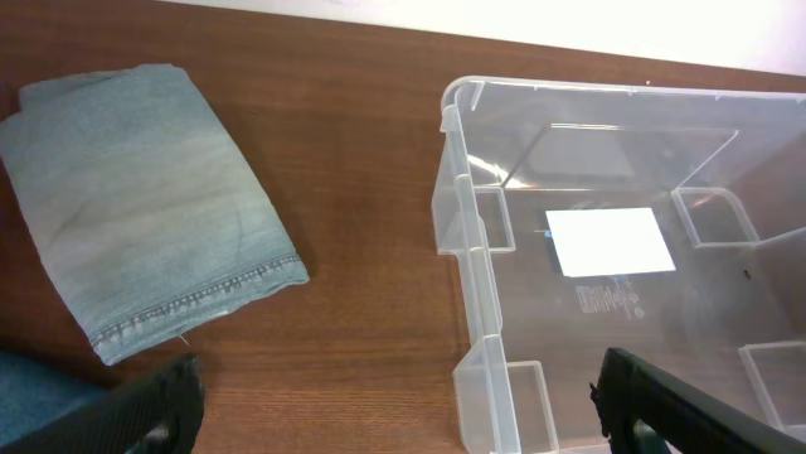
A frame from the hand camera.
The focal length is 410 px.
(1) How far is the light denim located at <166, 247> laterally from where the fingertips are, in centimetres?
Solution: Left: 17.9 cm
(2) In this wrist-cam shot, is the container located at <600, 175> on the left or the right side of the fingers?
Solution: Right
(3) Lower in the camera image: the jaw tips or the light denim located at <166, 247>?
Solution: The jaw tips
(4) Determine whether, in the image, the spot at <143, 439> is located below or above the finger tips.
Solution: Below
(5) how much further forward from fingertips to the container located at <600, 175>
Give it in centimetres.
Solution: Around 32.9 cm
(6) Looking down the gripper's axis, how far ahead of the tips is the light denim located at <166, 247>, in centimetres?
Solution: Around 19.8 cm
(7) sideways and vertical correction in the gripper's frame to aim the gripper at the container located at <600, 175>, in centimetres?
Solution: Right: 20.1 cm, down: 6.3 cm
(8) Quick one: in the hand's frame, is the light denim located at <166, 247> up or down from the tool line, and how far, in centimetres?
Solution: Down: 7.6 cm
